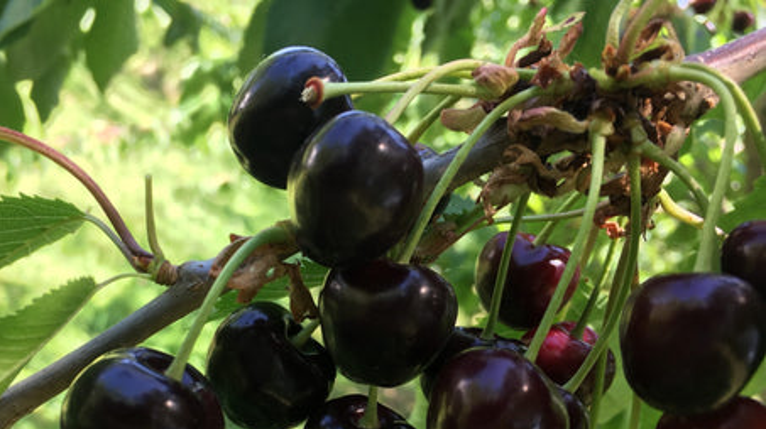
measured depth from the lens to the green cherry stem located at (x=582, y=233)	0.213 m
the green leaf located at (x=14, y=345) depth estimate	0.232 m
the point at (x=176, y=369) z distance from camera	0.217 m
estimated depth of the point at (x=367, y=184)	0.206 m
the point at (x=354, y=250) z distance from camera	0.209 m
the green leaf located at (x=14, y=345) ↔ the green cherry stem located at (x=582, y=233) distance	0.091 m
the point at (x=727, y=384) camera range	0.201 m
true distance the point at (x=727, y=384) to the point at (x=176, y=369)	0.080 m
